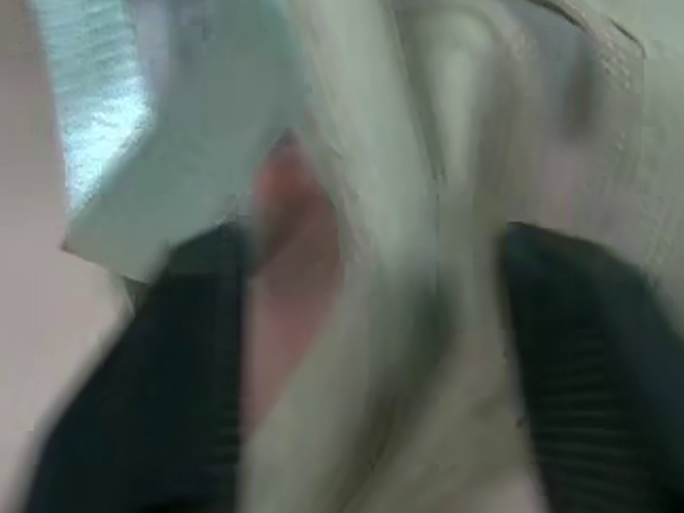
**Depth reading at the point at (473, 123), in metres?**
0.102 meters.

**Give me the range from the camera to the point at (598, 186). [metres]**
0.108 meters.

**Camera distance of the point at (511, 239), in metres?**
0.092 meters.

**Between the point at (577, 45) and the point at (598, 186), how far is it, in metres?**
0.019 meters.

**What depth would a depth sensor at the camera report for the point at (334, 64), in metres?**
0.094 meters.

